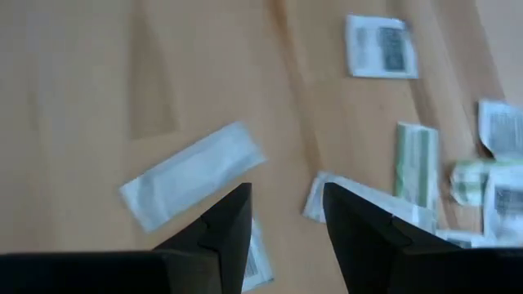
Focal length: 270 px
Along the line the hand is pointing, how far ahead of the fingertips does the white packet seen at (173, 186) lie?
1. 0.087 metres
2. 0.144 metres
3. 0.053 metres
3.
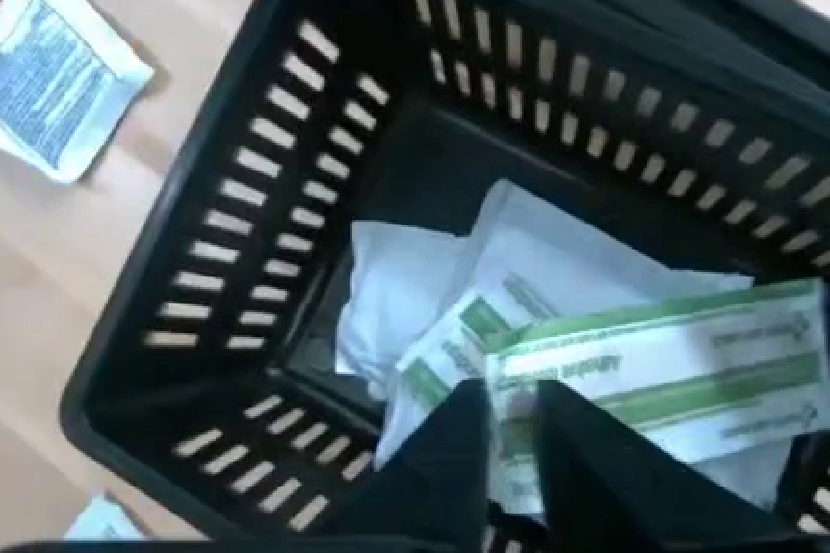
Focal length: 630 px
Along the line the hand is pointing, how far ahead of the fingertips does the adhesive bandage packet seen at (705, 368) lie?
0.021 metres.
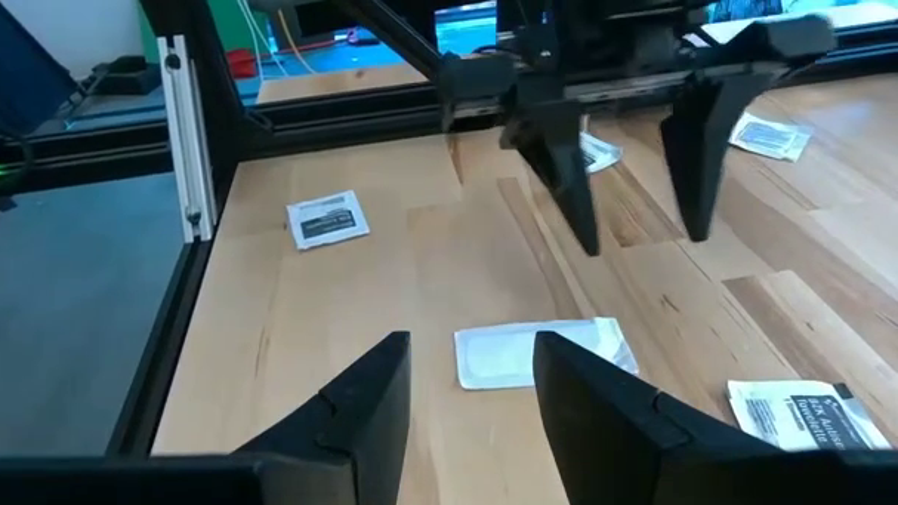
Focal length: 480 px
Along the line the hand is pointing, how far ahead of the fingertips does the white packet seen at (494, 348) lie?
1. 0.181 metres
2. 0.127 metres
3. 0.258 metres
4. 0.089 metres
2.
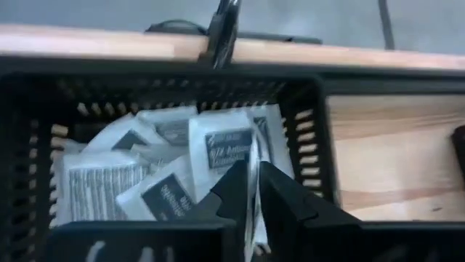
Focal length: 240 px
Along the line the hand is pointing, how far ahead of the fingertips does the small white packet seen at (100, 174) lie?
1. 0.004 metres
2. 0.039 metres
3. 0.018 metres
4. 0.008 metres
3.
